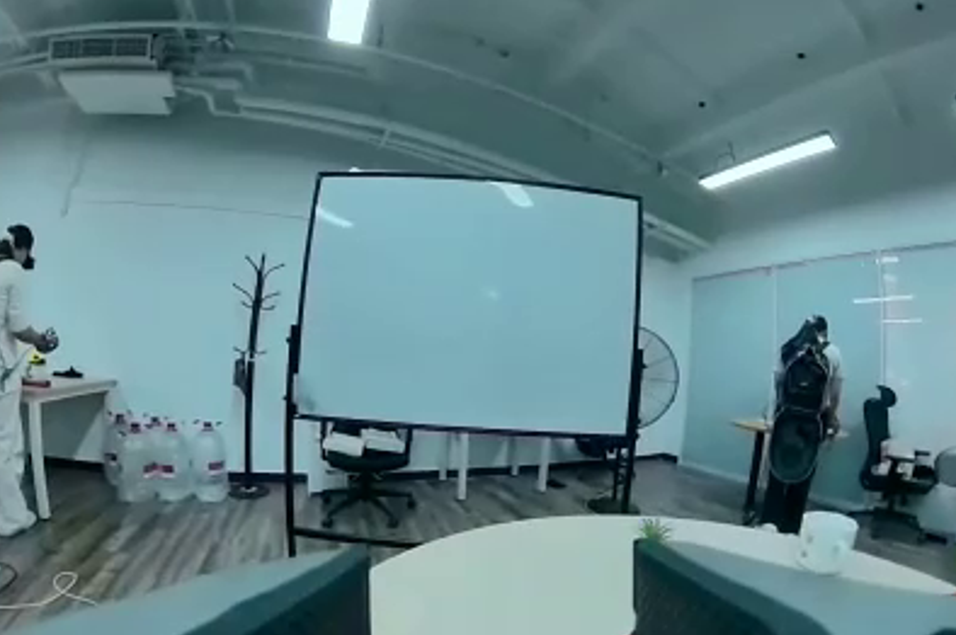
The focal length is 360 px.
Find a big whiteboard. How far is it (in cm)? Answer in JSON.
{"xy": [467, 316], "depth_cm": 120.7}
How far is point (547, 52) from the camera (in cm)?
252.7
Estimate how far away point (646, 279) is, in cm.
417.7
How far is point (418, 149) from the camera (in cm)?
256.1
